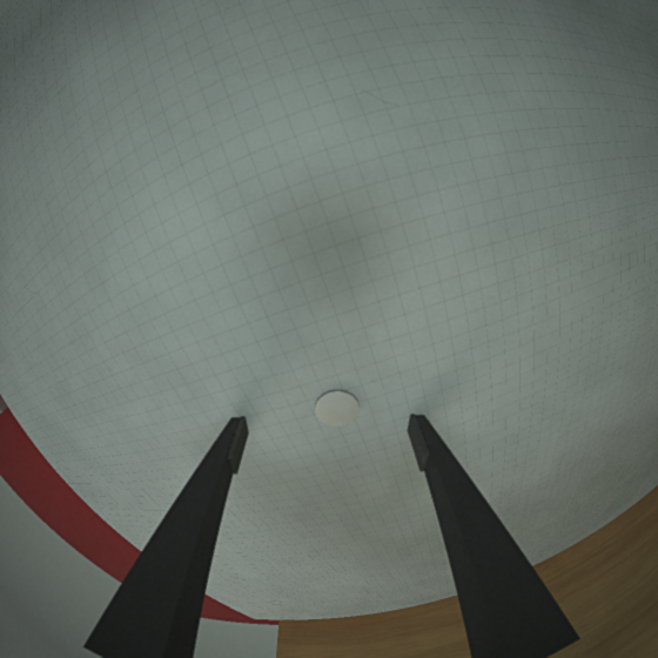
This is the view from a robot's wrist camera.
Let me know the depth of the coin located at <336, 408>. Report lengths in inches. Answer in JSON.
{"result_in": 5}
Distance of the spot at <463, 323> from the lens in inches? Answer in JSON.
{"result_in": 5}
Tell me the distance between the camera and the spot at <384, 269>. Report lengths in inches. Answer in JSON.
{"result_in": 5}
Could you check which is nearer to the camera, the spot at <102, 142> or the spot at <217, 561>? Answer in JSON.
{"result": "spot at <102, 142>"}
